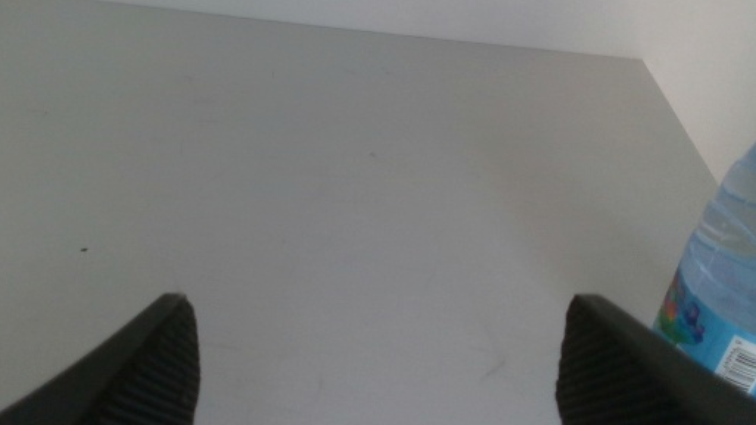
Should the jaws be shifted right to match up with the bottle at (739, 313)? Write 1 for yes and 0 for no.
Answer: 1
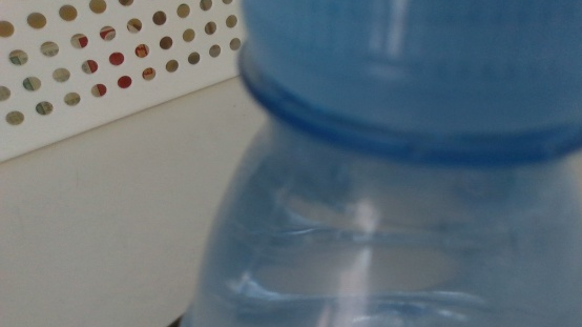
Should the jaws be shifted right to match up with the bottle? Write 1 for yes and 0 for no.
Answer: 1
